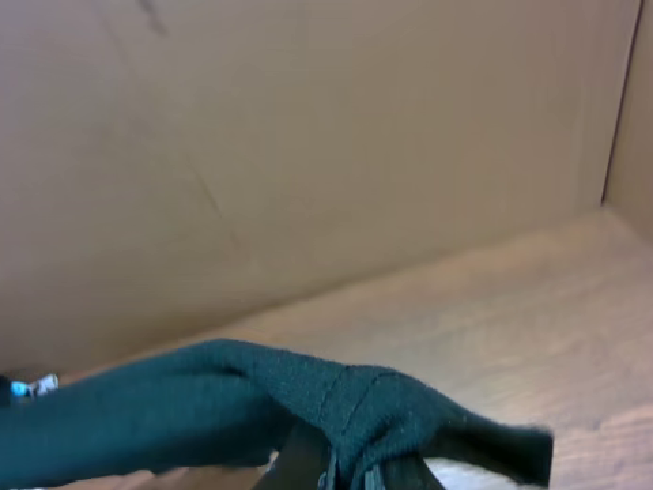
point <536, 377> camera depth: 25 in
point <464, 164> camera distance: 28 in
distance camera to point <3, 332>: 31 in
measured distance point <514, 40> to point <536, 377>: 19 in
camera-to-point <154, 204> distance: 26 in
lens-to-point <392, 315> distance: 31 in
